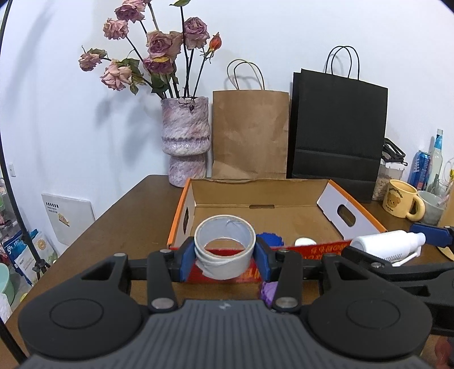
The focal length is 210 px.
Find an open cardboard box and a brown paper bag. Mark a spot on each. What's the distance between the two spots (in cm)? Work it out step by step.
Open cardboard box: at (255, 216), depth ≈ 45.1 cm
Brown paper bag: at (250, 133), depth ≈ 54.1 cm
Offset across the image ≈ 20.3 cm
Depth offset = 54.1 − 45.1 = 9.0 cm
Total distance = √(offset across the image² + depth offset²) = √(20.3² + 9.0²) = 22.2 cm
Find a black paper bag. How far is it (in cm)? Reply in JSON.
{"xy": [338, 128], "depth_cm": 45.8}
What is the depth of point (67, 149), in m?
0.715
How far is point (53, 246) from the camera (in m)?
1.018
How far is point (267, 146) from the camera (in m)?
0.540
